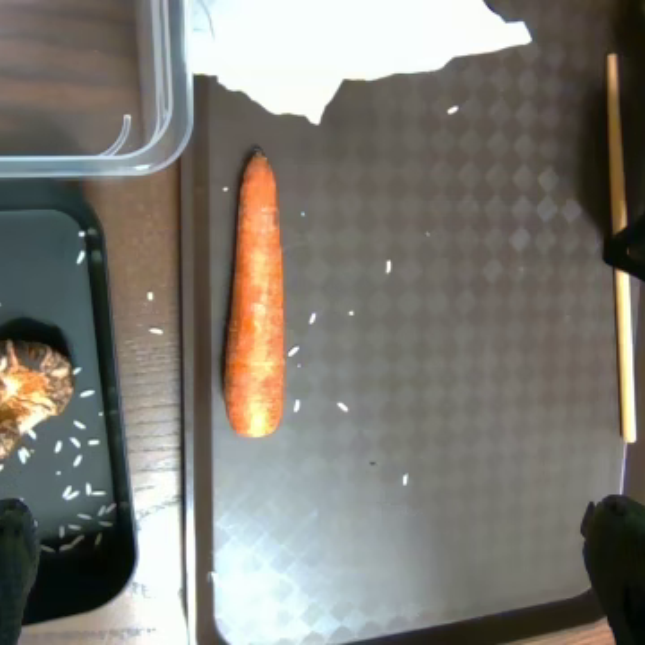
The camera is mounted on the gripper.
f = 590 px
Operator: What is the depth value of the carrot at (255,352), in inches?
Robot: Roughly 11.0 in.
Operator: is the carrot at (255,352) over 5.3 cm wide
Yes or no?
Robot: no
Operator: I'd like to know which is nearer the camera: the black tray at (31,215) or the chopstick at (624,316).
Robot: The nearer one is the black tray.
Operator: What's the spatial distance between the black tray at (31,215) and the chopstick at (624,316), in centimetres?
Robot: roughly 34.6 cm
